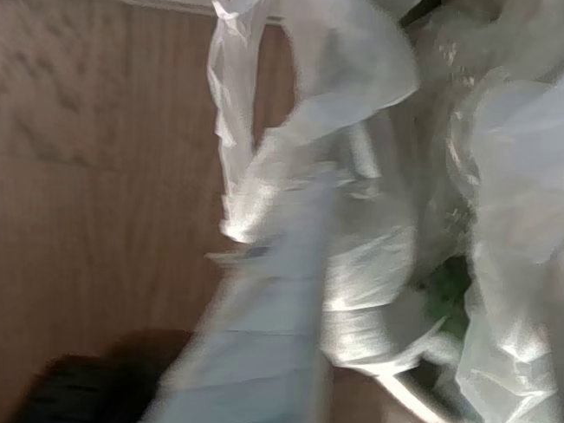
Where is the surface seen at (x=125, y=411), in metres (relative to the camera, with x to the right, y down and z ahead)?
(-0.122, 0.159, 0.469)

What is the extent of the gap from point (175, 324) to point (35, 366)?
0.459 feet

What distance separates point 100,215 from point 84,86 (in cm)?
10.1

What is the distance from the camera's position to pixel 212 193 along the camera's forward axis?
0.454 meters

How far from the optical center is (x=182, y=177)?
1.494 feet

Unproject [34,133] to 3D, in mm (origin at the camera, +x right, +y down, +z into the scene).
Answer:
(-188, -60, 470)

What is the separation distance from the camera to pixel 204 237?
46.6 centimetres

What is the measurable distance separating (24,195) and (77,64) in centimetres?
11.7

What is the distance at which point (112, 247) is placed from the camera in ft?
1.588

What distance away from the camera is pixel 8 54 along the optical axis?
17.97 inches

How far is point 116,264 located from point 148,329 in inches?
2.45

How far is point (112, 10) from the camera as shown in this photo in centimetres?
43.2

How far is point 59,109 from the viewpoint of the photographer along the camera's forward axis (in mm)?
460

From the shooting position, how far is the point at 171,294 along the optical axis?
485 mm

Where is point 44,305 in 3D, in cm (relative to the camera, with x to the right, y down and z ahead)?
(-19.7, 8.0, 51.3)

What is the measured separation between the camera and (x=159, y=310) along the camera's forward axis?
0.493 meters

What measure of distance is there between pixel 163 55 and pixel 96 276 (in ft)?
0.630

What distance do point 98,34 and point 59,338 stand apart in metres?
0.260
